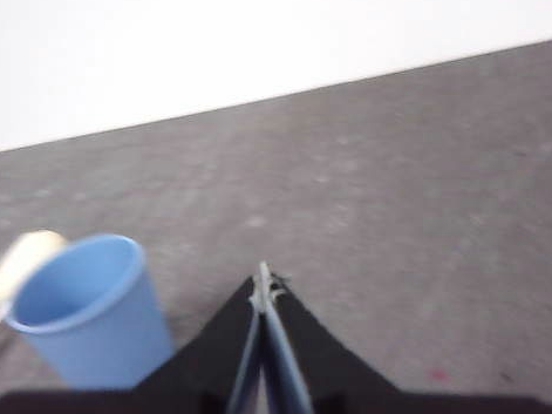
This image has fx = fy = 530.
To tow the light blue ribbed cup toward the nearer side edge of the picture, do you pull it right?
no
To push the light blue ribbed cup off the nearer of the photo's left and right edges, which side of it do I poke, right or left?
right
